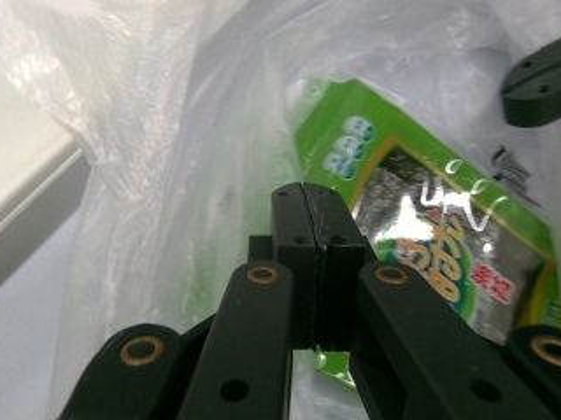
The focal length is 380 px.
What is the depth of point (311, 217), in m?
0.091
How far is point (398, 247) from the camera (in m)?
0.146
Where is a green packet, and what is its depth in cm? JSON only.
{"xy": [444, 223], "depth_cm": 15.5}
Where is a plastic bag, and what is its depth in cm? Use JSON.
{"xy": [172, 79], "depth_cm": 14.7}
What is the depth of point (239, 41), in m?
0.168
